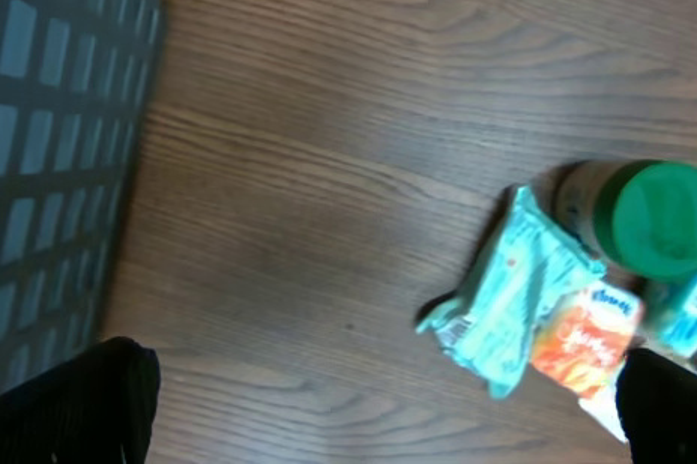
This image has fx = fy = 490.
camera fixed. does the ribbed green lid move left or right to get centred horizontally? Left
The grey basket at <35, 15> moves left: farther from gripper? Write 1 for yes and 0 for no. 1
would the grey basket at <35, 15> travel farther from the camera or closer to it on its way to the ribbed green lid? Farther
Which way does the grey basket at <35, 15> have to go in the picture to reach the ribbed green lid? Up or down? Down
